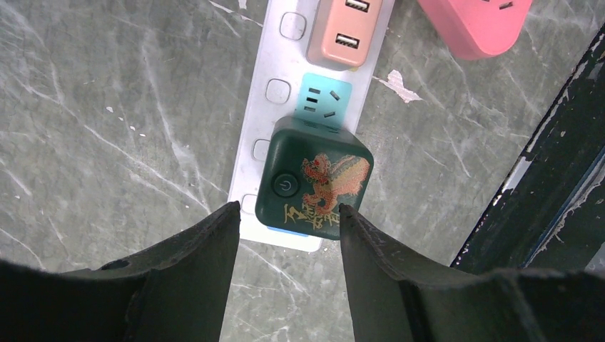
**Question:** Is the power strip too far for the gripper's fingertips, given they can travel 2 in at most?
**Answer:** yes

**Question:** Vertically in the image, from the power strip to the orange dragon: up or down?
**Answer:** down

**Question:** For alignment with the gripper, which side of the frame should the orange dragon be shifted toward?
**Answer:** left

